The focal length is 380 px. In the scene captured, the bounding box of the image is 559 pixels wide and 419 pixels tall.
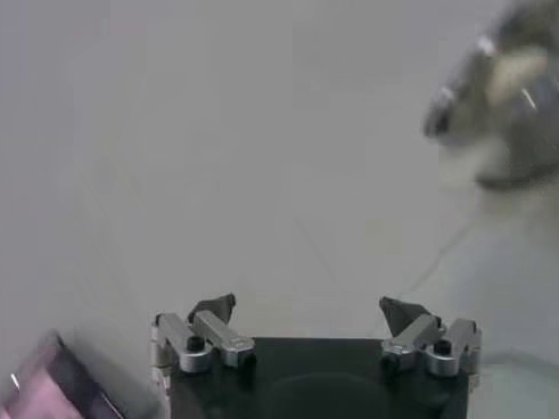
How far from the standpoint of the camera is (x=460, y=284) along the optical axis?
362 millimetres

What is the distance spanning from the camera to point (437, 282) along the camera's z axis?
375 mm

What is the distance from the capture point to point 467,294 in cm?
35.6

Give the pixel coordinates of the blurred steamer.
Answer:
(549, 92)

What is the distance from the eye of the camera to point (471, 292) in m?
0.352

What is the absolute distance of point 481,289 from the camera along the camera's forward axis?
0.347 m
